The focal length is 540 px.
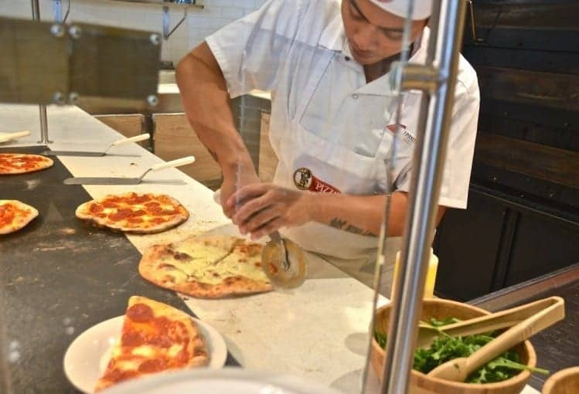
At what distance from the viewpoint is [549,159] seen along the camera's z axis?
2.16m

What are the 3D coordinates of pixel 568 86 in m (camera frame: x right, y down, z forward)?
(1.07, -0.42, 2.07)

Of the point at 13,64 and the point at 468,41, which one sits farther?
the point at 468,41

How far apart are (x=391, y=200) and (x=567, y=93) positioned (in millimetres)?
1887

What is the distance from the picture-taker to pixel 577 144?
6.80ft

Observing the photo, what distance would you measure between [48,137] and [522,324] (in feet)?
4.23

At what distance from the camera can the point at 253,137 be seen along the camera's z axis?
3.07 ft

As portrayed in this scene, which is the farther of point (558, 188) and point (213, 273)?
point (558, 188)

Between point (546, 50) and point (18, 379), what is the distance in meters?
2.19

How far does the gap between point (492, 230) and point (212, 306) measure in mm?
1806

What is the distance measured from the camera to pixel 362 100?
0.85 meters

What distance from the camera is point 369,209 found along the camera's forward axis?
0.74 m

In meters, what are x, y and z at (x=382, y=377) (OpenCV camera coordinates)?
(0.08, 0.15, 0.44)

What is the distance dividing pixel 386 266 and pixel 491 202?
1.84m

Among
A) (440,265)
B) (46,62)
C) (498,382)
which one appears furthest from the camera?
(440,265)

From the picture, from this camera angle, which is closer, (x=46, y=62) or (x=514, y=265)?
(x=46, y=62)

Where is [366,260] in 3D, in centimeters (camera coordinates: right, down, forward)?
(13, 10, 88)

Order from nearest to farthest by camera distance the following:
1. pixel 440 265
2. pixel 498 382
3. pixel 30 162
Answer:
pixel 498 382, pixel 30 162, pixel 440 265

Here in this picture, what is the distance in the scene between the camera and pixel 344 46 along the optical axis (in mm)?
996

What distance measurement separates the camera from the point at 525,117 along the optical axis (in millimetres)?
2263

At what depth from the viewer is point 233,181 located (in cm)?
93

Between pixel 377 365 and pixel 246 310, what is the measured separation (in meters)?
0.33

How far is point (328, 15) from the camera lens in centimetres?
97
